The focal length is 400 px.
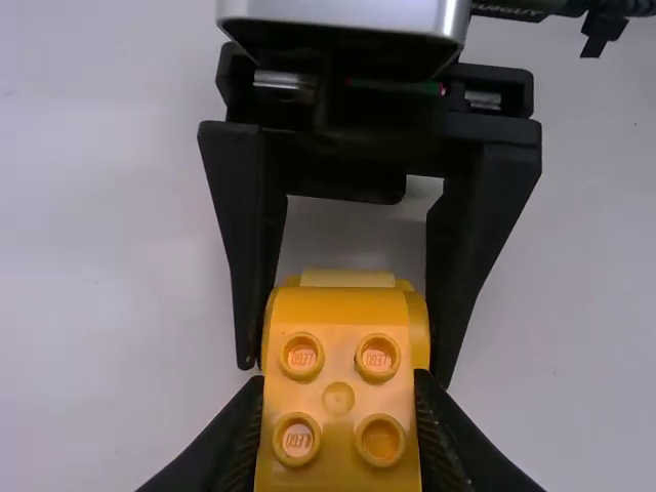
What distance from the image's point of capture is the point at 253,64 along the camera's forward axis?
4.82 inches

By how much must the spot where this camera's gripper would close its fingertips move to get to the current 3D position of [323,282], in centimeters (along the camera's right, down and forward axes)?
(-0.4, -2.6, 1.3)

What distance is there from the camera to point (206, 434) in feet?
0.214

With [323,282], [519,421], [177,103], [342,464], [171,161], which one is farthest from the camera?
[177,103]

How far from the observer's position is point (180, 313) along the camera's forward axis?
16.8 cm

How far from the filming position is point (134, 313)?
16.8 centimetres

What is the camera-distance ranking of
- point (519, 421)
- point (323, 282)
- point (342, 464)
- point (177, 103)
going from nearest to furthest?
point (342, 464) → point (323, 282) → point (519, 421) → point (177, 103)

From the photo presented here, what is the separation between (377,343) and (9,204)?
0.210 metres

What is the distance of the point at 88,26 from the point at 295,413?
33.2cm

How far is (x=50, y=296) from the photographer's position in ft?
0.563

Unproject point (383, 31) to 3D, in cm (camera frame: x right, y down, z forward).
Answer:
(0.9, -4.2, 7.6)

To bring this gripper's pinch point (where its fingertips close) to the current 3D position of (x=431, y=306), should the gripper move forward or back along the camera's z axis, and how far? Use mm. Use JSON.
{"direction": "forward", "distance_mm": 45}

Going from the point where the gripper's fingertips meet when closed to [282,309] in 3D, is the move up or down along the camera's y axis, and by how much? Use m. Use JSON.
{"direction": "up", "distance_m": 0.021}

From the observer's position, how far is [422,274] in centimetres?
17.8

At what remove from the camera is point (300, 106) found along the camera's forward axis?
4.88 inches

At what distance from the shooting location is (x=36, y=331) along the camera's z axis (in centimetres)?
16.3

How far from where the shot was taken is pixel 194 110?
237 millimetres

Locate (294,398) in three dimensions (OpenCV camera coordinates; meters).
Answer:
(-0.009, 0.031, 0.083)

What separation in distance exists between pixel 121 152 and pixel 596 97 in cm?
28.2

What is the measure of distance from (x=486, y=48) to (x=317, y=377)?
0.271m

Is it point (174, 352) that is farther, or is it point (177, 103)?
point (177, 103)

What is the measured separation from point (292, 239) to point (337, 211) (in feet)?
0.087

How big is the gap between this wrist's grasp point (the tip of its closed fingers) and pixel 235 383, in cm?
7.2

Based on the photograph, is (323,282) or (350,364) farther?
(323,282)

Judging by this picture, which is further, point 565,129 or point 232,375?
point 565,129

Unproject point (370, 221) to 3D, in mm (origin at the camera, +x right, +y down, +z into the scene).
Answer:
(16, -13, 192)

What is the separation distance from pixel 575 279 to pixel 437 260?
3.00 inches
